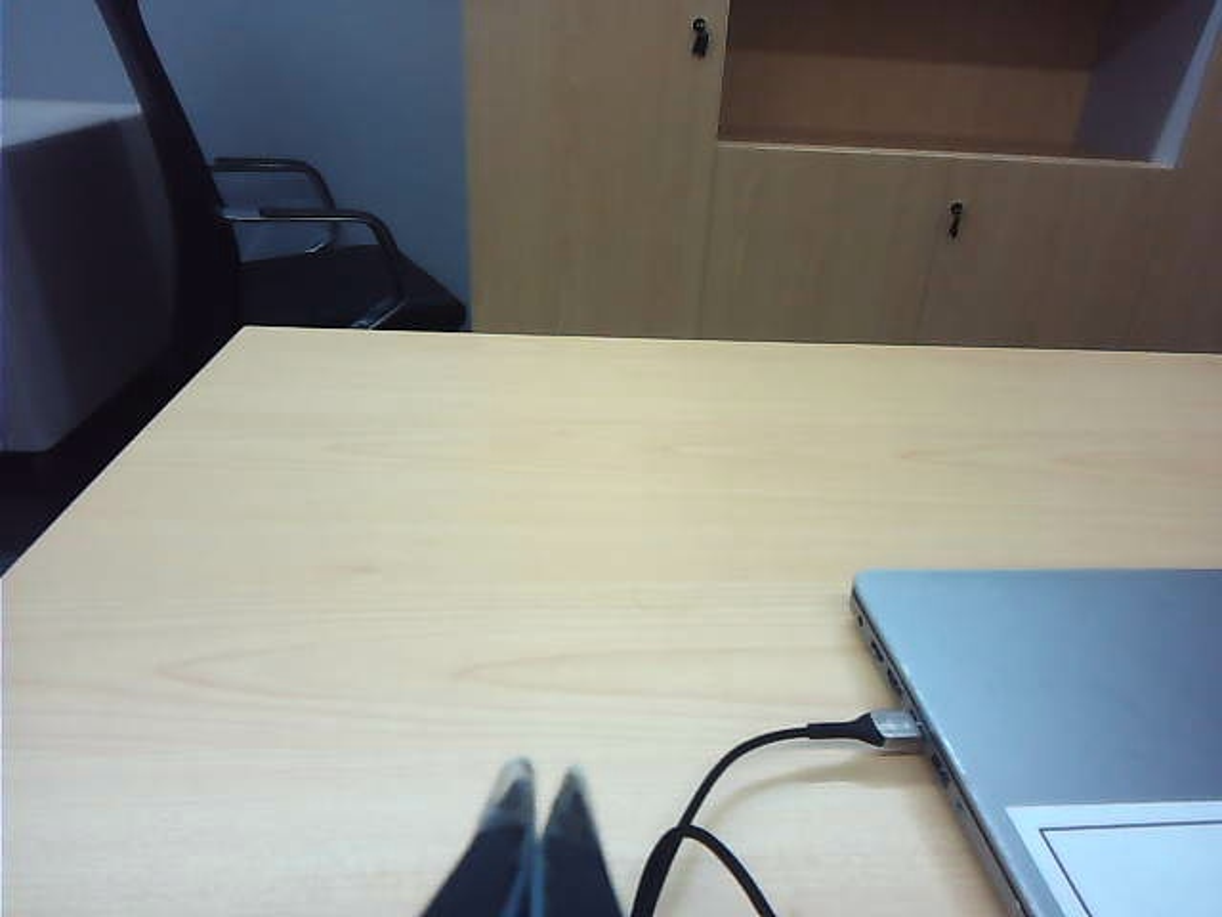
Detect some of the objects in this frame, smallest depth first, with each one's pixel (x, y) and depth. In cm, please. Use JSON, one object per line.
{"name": "silver laptop", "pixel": [1072, 721], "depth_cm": 31.2}
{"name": "black usb cable", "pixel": [886, 730], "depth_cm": 31.4}
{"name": "wooden cabinet", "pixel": [1011, 172], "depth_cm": 186.3}
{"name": "black office chair", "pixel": [361, 279], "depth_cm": 201.6}

